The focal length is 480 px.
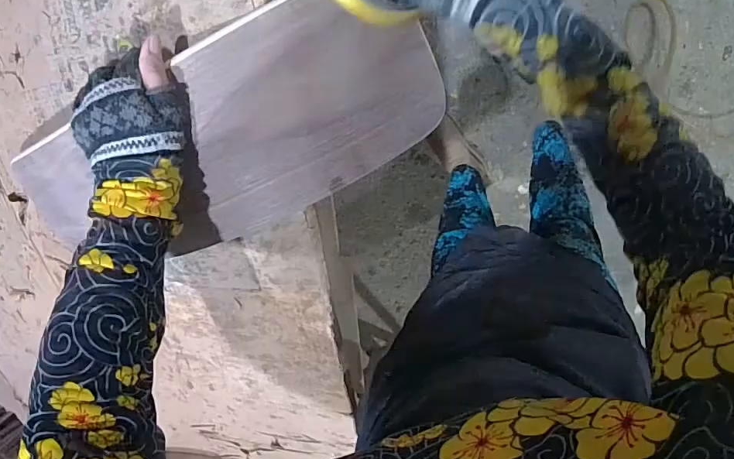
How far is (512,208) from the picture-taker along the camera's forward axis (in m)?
1.274

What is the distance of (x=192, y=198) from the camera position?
416 mm

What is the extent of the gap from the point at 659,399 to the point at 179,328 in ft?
1.888

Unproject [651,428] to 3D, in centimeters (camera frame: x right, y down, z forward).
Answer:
(14.8, 10.4, 19.7)

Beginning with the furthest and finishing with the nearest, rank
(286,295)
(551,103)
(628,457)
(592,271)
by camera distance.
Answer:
(592,271), (286,295), (551,103), (628,457)

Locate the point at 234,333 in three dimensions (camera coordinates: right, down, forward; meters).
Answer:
(-0.167, 0.136, 0.589)

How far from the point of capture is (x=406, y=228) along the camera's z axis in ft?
4.627

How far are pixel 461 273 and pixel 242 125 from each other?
19.76 inches

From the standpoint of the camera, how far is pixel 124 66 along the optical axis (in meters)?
0.323

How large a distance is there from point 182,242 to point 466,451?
33.1 centimetres

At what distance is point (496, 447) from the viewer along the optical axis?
26.1 centimetres

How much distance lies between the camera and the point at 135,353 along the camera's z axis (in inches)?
13.00

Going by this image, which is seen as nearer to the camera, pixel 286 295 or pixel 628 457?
pixel 628 457

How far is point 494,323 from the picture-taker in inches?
23.21

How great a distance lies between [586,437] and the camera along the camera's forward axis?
0.227m

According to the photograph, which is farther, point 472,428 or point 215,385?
point 215,385

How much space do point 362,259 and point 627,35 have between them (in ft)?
3.276

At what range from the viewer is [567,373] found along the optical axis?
1.511ft

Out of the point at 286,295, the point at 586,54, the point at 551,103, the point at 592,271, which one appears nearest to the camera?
the point at 586,54

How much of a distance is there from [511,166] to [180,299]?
949mm

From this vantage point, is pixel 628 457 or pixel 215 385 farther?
pixel 215 385

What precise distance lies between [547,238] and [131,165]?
65.7 centimetres

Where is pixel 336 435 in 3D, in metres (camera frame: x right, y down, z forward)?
(-0.039, 0.318, 0.686)
